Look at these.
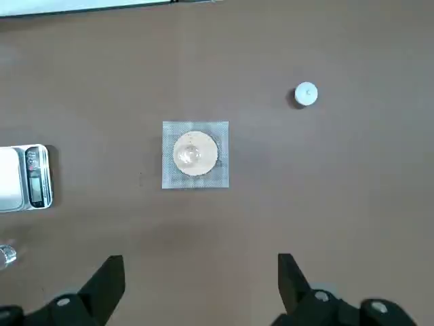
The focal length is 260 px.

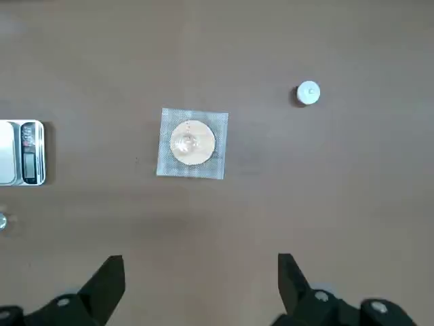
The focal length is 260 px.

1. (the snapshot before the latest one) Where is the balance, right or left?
Left.
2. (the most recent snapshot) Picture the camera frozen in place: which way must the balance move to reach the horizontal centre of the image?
Right.
